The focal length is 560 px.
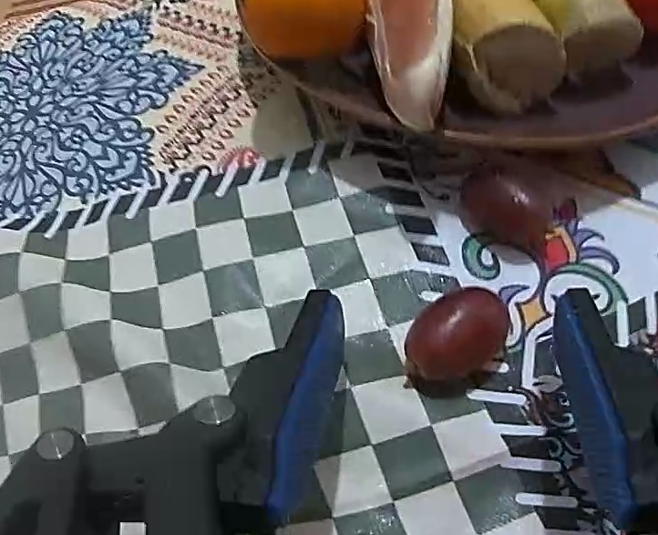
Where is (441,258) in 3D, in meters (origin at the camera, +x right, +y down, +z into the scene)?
(0.032, -0.002, 0.156)

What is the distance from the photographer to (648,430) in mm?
72

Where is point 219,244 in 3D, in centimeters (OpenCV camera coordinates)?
(-3.2, -0.6, 16.1)

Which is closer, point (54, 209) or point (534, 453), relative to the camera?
point (534, 453)

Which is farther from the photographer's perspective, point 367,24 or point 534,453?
point 367,24

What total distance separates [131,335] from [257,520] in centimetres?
8.2

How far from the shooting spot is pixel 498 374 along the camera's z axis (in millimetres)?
137

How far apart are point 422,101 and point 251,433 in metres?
0.09

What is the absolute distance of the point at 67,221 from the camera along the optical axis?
172 millimetres

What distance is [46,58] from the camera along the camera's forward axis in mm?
218

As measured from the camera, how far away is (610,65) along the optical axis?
6.65 inches

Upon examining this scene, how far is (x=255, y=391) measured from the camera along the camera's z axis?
0.09 m

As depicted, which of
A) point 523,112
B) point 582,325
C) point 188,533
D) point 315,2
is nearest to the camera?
point 188,533

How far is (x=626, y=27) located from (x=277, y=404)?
0.523ft

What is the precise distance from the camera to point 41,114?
0.654ft

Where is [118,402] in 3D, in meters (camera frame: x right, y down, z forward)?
(-0.055, 0.036, 0.136)

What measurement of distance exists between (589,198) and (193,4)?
0.614 feet

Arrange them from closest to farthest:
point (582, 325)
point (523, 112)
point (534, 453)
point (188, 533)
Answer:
1. point (188, 533)
2. point (582, 325)
3. point (534, 453)
4. point (523, 112)

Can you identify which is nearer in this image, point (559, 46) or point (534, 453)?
point (534, 453)

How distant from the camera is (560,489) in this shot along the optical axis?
119 millimetres

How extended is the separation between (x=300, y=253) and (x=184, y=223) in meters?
0.04

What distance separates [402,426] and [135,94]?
0.15 metres

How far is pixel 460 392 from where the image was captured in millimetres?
134
